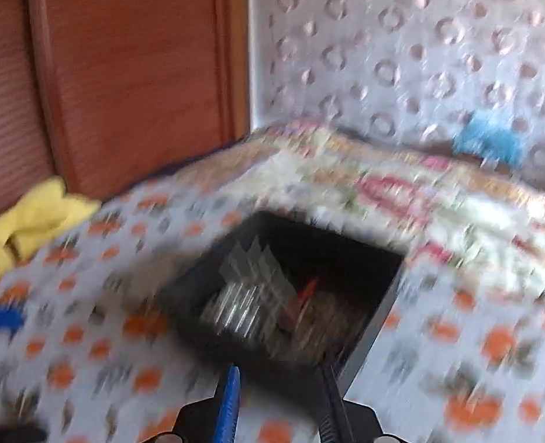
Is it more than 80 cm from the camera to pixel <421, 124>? Yes.
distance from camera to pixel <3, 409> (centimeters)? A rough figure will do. About 19 cm.
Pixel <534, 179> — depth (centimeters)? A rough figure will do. About 158 cm.
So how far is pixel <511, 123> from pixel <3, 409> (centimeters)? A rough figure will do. About 215 cm.
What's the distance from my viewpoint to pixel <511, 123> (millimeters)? About 1585 mm.
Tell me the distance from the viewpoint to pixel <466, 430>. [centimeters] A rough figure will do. About 18 cm.
